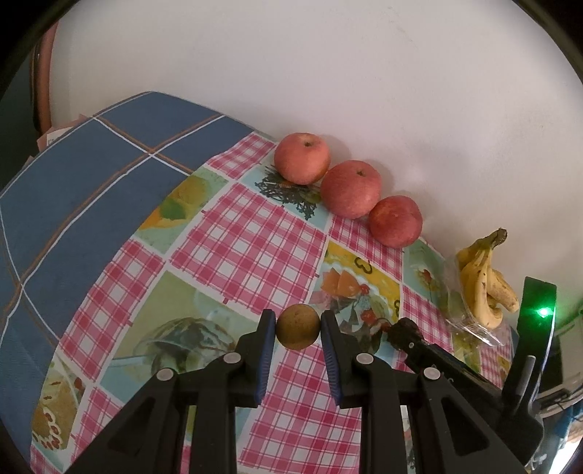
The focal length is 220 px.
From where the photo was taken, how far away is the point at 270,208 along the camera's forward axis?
0.802 feet

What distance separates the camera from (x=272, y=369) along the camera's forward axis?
163mm

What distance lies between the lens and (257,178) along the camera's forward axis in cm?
26.3

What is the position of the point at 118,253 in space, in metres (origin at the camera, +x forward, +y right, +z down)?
(0.153, -0.157, -0.003)

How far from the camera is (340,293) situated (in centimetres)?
22.2

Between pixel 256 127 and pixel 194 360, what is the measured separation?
348mm

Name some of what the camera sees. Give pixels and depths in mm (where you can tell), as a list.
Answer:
- blue cloth [73, 204]
- small round yellow-brown fruit [297, 330]: 110 mm

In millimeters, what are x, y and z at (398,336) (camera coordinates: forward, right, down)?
(195, 103, 79)

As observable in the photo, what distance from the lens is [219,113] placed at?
1.041 feet

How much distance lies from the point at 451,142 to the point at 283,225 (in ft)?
0.92

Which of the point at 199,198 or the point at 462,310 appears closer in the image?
the point at 199,198

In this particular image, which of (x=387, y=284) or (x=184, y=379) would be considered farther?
(x=387, y=284)

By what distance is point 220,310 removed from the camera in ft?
0.56

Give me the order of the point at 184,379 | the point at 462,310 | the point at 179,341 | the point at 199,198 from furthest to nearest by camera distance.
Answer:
the point at 462,310
the point at 199,198
the point at 179,341
the point at 184,379

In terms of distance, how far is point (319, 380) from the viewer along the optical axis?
0.17 metres

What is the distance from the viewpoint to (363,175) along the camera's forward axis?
0.25m

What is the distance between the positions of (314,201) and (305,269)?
0.11 metres

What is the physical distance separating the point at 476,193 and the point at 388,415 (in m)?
0.39
